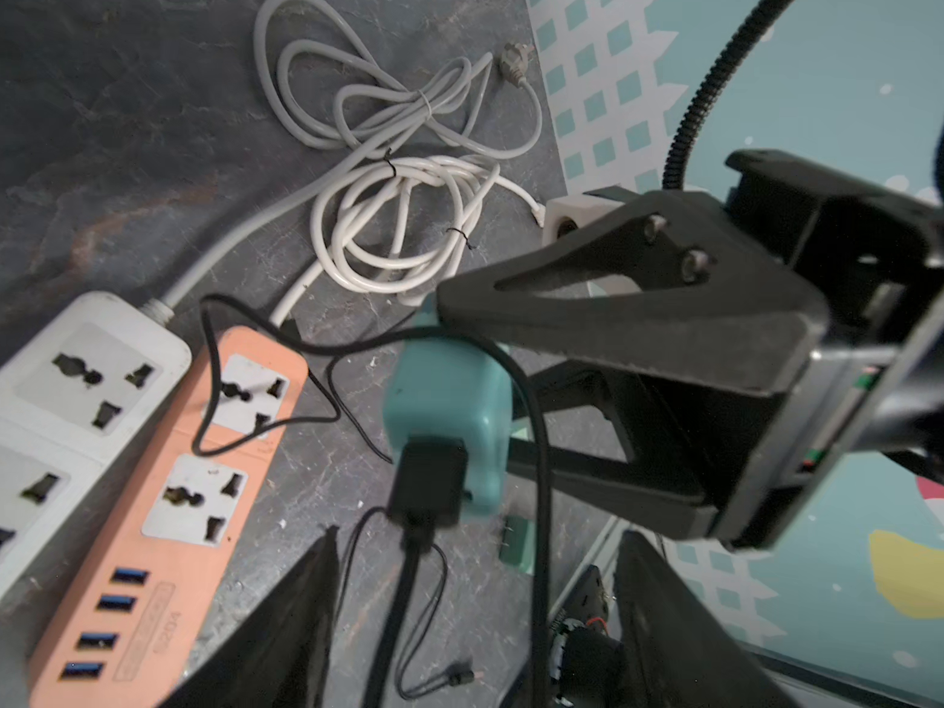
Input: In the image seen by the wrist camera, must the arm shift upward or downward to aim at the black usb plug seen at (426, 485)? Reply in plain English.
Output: Shift up.
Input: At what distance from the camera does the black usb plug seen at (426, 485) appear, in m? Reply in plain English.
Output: Maybe 0.078 m.
